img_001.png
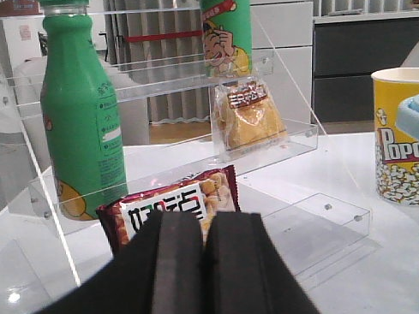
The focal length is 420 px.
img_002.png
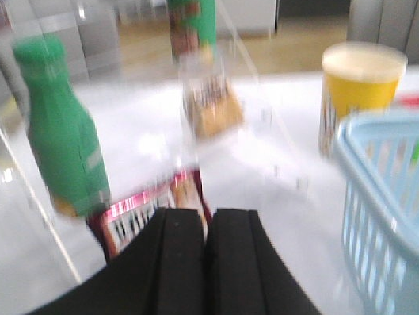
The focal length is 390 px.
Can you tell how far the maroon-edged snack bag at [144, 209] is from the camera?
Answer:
About 426 millimeters.
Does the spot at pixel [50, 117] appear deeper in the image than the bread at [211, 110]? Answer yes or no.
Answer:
No
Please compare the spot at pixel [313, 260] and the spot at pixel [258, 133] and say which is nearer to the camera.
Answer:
The spot at pixel [313, 260] is nearer the lens.
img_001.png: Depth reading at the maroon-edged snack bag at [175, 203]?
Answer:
About 377 millimeters.
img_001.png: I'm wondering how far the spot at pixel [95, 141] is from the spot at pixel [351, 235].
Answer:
I get 341 millimeters.
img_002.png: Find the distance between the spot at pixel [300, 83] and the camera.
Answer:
Maybe 922 millimeters.
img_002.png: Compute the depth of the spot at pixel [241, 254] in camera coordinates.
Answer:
About 91 millimeters from the camera.
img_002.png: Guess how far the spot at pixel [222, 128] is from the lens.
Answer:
Approximately 538 millimeters.
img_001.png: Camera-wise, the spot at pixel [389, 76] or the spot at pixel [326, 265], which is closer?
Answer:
The spot at pixel [326, 265] is the nearer one.
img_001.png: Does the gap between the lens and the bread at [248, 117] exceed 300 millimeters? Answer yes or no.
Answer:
Yes
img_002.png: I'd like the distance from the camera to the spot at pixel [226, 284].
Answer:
The camera is 81 millimeters from the spot at pixel [226, 284].
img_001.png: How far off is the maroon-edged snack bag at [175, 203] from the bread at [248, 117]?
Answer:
About 169 millimeters, straight-line.
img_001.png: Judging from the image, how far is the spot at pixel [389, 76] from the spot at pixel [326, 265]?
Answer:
Roughly 290 millimeters.
